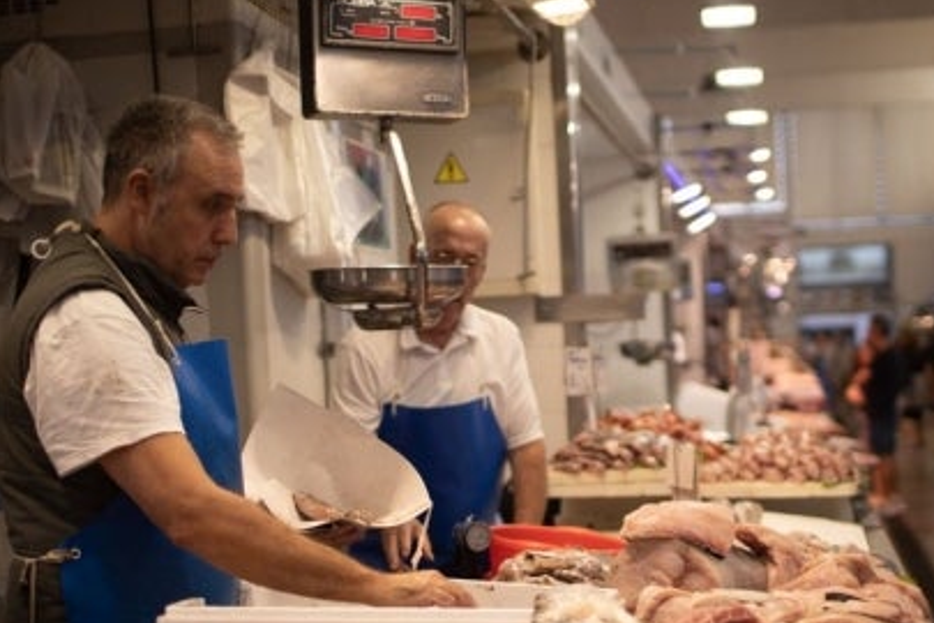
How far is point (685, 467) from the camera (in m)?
6.316
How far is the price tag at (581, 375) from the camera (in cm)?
916.4
